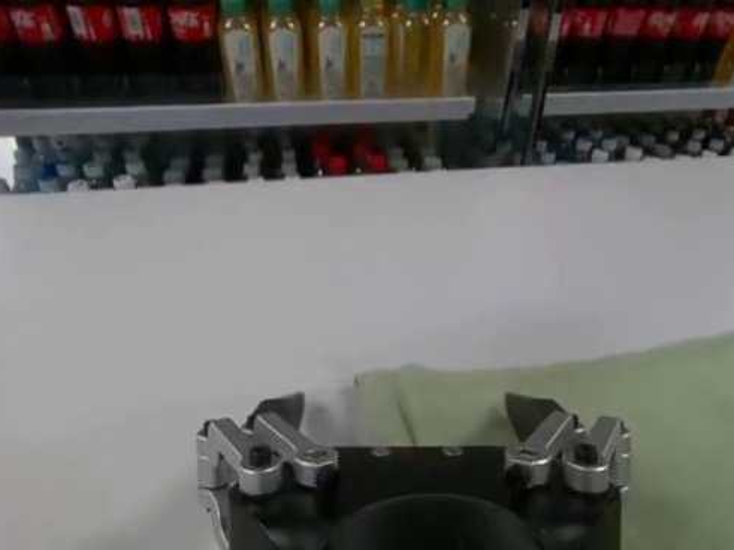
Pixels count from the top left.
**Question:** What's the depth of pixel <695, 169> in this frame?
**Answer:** It's 46.6 cm away.

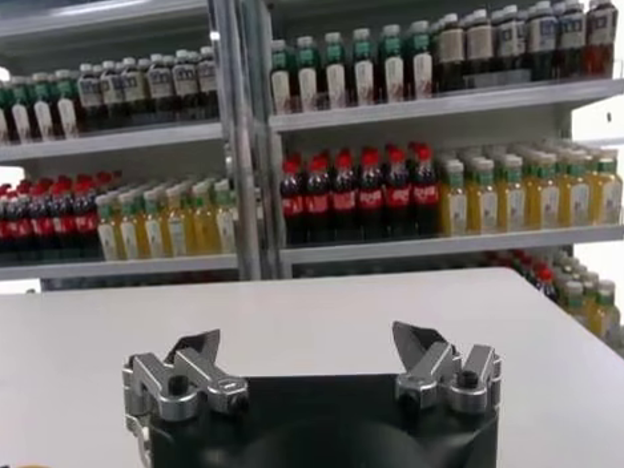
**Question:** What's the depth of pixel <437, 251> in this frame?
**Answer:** It's 116.8 cm away.

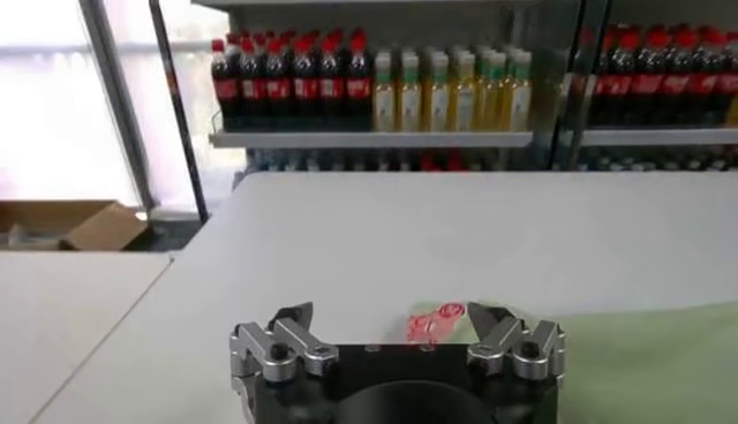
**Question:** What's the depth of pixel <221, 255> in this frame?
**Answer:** It's 40.9 cm away.

